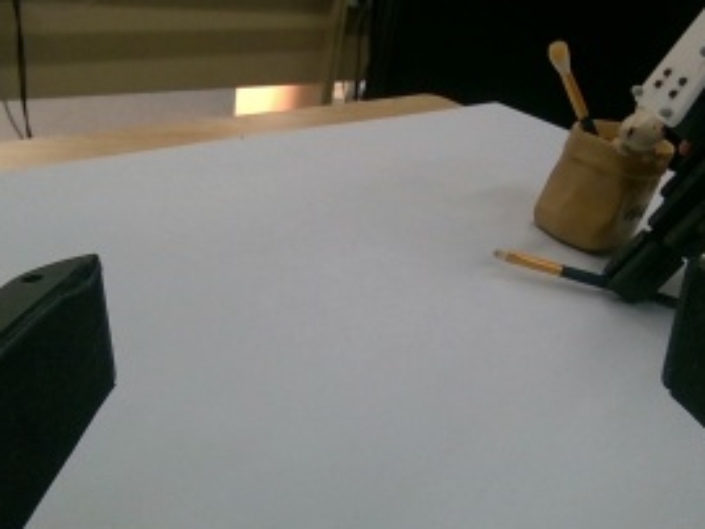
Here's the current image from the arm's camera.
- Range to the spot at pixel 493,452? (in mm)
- 237 mm
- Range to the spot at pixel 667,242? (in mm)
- 335 mm
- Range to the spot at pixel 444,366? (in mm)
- 279 mm
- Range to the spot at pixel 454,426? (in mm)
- 245 mm
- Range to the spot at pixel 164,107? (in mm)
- 2411 mm
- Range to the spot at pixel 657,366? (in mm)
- 310 mm
